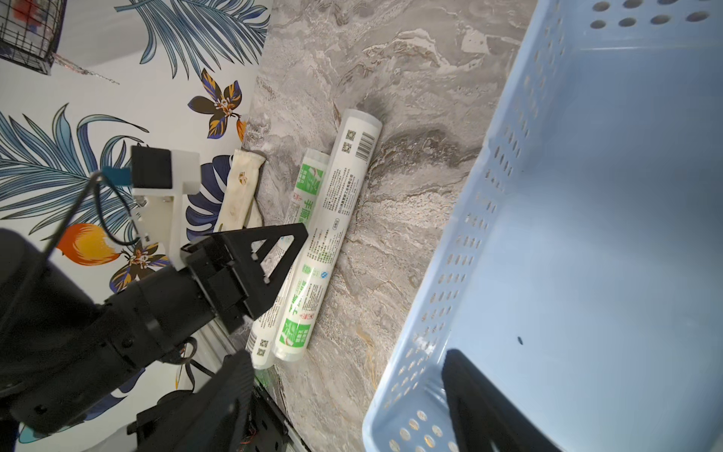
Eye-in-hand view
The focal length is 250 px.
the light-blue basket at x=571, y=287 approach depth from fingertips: 85 millimeters
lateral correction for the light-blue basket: right
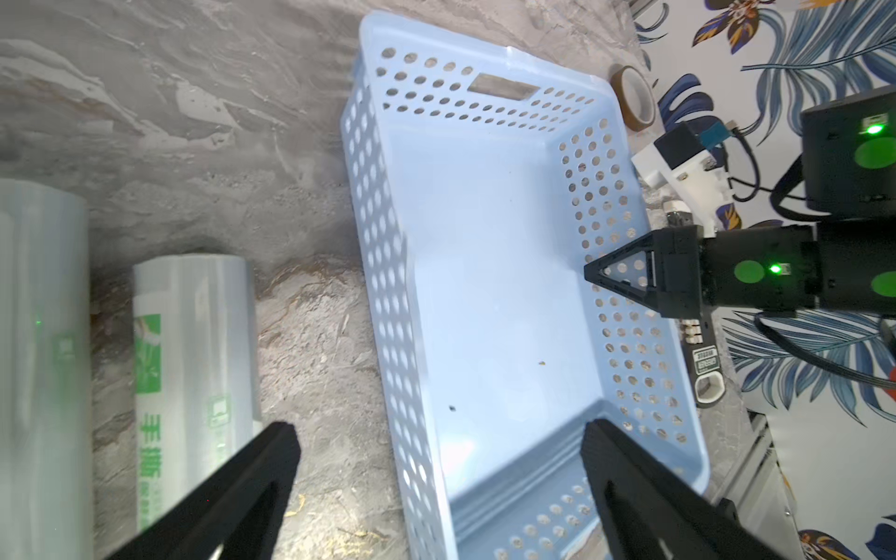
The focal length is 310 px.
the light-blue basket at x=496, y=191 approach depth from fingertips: 236 millimeters
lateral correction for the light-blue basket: right
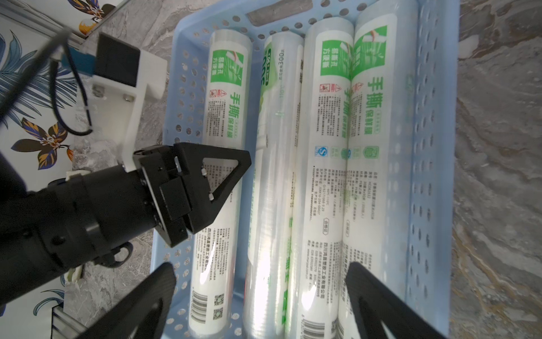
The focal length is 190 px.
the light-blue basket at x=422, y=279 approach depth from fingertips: 16 millimeters
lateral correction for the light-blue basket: right
